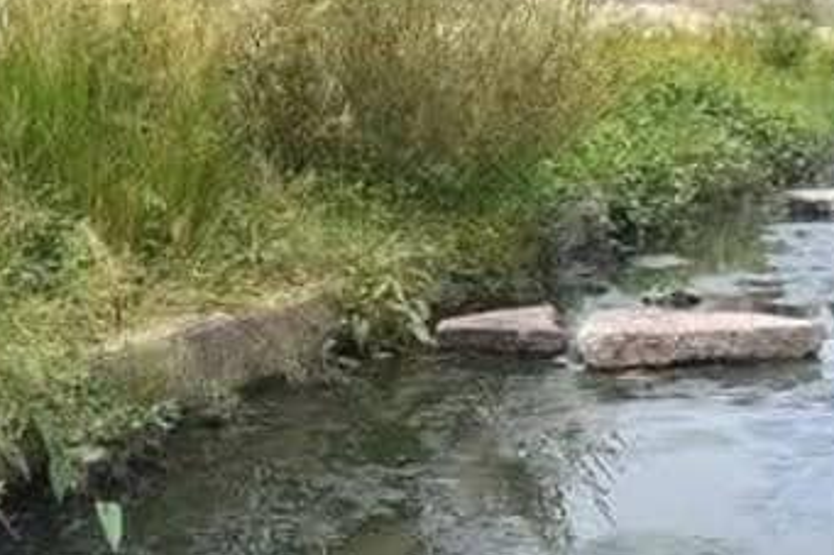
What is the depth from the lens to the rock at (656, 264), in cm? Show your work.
Edge pixels: (630, 265), (691, 262)
Physical size across the view ≈ 29.7 cm
Apparent size = √((691 - 630)² + (265 - 262)²) = 61 px
Focal length ≈ 1770 px
Depth = focal length × physical size / apparent size = 1770 × 29.7 / 61 = 861.8 cm
